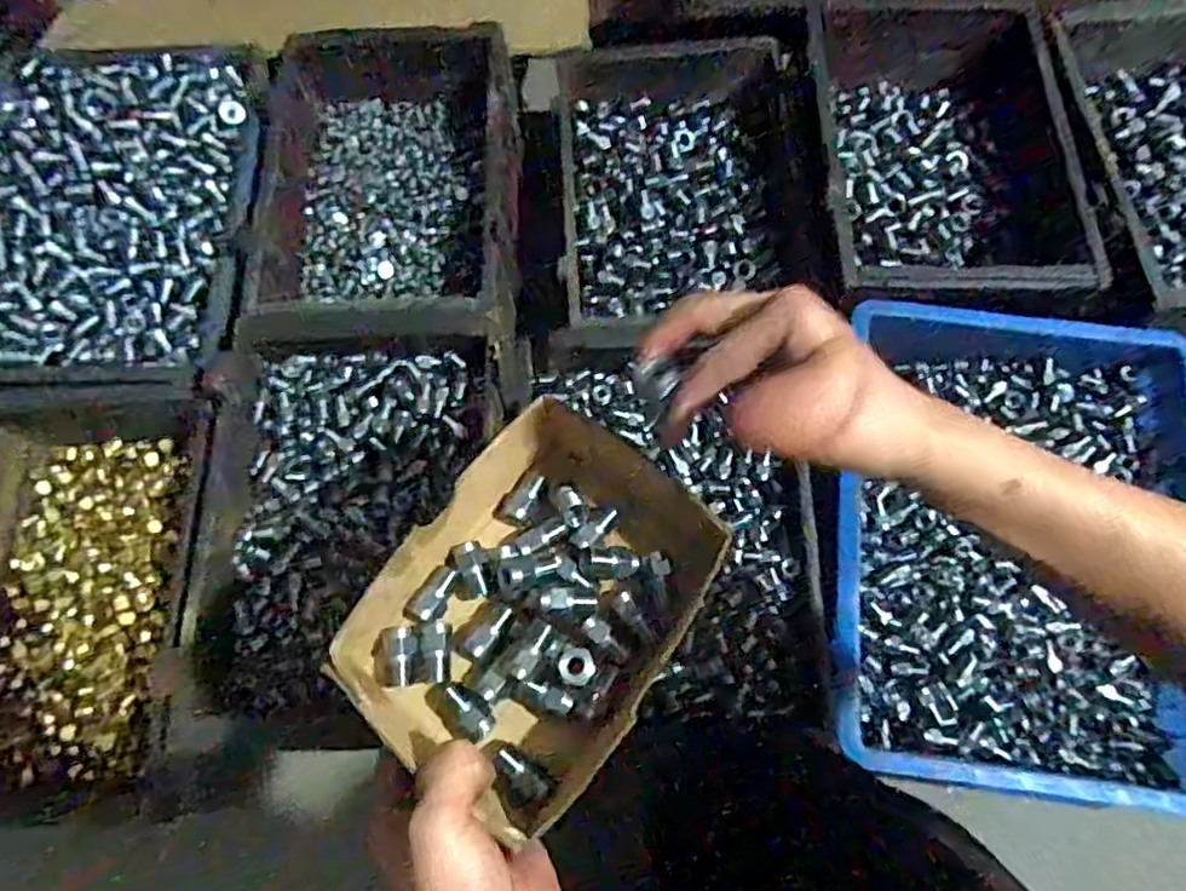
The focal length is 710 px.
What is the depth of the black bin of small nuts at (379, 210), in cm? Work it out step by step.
Opposite edges: (379, 31), (379, 342)
Physical span ≈ 32.2 cm
Apparent span = 342 - 31 = 311 px
Distance from the camera = focal length · physical span / apparent span = 710 · 32.2 / 311 = 73.5 cm
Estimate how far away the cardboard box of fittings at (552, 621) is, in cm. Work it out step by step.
Opposite edges: (654, 465), (412, 771)
Physical span ≈ 19.1 cm
Apparent span = √((654 - 412)² + (771 - 465)²) = 390 px
Distance from the camera = focal length · physical span / apparent span = 710 · 19.1 / 390 = 34.8 cm
